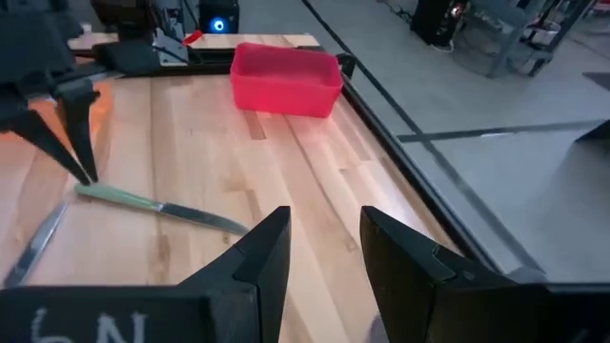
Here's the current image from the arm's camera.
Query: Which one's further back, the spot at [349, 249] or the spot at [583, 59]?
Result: The spot at [583, 59].
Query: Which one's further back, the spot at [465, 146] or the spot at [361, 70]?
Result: The spot at [361, 70].
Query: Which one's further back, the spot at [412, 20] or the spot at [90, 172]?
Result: The spot at [412, 20].
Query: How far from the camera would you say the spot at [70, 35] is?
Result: 0.20 m.
